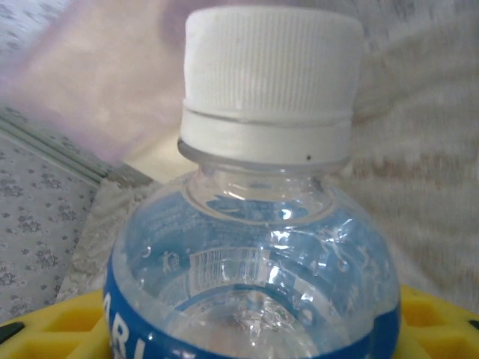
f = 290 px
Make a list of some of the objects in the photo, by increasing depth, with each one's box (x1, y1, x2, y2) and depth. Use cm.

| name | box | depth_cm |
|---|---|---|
| pink translucent sheet | [0, 0, 305, 164] | 17.6 |
| beige fabric | [335, 13, 479, 312] | 31.8 |

